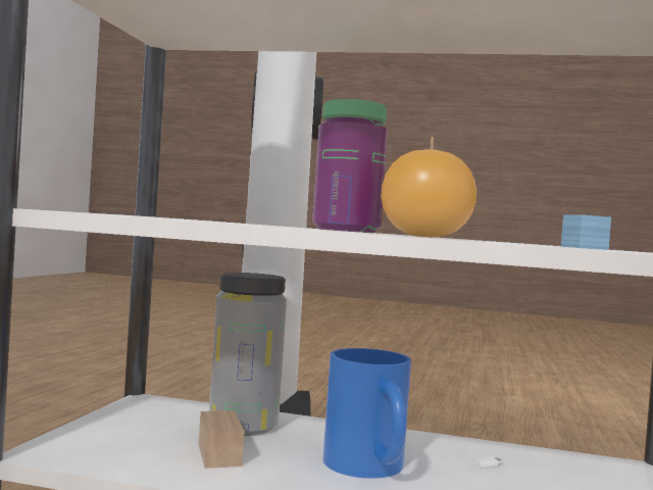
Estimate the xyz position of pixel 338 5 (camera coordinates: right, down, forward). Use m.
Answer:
(0.009, -0.183, 0.483)

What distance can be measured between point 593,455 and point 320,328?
184.9 cm

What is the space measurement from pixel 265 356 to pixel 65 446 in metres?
0.17

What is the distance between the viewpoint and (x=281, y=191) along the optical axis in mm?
754

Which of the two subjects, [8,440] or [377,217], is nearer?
[377,217]

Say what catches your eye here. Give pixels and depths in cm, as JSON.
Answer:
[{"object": "block", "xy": [586, 232], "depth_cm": 48.4}, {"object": "mug", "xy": [366, 412], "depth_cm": 47.5}, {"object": "jar", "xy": [249, 349], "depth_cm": 54.6}]

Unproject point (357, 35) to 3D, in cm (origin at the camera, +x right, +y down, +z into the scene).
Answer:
(2.7, -18.4, 55.3)

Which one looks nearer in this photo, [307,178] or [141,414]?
[141,414]

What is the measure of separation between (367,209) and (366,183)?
22 mm

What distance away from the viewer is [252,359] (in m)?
0.55

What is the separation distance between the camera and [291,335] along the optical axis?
2.428 ft

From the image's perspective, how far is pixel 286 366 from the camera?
73.0 cm

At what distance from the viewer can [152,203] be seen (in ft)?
2.15

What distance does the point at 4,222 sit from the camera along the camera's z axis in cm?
45.6

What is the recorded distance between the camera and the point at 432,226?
46.4 centimetres

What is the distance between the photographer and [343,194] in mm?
522

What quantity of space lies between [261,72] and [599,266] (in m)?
0.54

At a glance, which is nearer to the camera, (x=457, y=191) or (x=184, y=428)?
(x=457, y=191)
